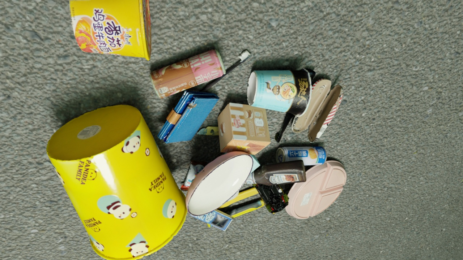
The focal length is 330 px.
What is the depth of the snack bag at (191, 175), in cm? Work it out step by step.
Edges: (203, 161), (182, 190)
Real size: about 9.5 cm
Size in the image = sqrt((203 - 182)^2 + (190 - 161)^2) = 36 px
Distance = focal length * real size / size in the image = 330 * 9.5 / 36 = 87.1 cm
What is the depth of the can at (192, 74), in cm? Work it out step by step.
Edges: (153, 86), (222, 60)
Real size: about 15.1 cm
Size in the image = sqrt((222 - 153)^2 + (86 - 60)^2) = 74 px
Distance = focal length * real size / size in the image = 330 * 15.1 / 74 = 67.3 cm
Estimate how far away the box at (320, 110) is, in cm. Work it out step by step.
Edges: (341, 85), (309, 140)
Real size: about 16.0 cm
Size in the image = sqrt((341 - 309)^2 + (140 - 85)^2) = 64 px
Distance = focal length * real size / size in the image = 330 * 16.0 / 64 = 82.5 cm
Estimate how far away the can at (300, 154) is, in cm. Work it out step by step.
Edges: (275, 156), (326, 156)
Real size: about 14.2 cm
Size in the image = 326 - 275 = 51 px
Distance = focal length * real size / size in the image = 330 * 14.2 / 51 = 91.9 cm
